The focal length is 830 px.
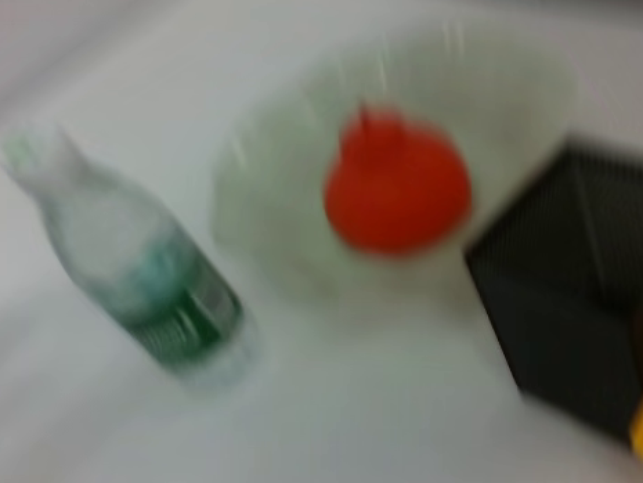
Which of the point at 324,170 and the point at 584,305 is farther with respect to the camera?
the point at 324,170

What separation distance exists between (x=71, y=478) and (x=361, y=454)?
0.557 ft

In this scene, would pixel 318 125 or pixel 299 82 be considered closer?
pixel 318 125

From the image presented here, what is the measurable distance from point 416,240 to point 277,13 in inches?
15.82

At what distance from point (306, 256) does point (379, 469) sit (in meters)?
0.162

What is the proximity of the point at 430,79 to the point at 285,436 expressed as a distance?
0.256 metres

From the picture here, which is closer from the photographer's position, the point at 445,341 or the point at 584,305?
the point at 584,305

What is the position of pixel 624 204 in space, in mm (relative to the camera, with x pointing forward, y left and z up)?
(349, -124, 15)

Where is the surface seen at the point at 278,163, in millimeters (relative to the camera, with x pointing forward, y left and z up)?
(548, 28, 51)

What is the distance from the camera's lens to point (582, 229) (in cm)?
37.4

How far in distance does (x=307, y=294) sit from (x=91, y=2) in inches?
19.85

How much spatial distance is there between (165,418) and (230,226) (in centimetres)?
11.8

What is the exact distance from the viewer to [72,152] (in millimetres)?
382

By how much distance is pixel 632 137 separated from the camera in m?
0.495

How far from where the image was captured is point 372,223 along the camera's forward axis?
1.530 feet

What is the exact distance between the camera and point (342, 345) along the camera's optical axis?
0.456m

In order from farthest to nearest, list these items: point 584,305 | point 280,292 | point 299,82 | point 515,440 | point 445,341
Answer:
1. point 299,82
2. point 280,292
3. point 445,341
4. point 515,440
5. point 584,305

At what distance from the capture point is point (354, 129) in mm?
472

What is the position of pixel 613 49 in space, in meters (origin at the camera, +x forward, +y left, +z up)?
(0.564, -0.191, 0.126)

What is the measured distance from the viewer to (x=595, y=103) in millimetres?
530

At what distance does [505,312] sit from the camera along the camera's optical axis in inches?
13.25

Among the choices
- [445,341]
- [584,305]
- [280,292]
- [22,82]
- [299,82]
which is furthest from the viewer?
[22,82]

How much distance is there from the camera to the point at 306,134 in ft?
1.833
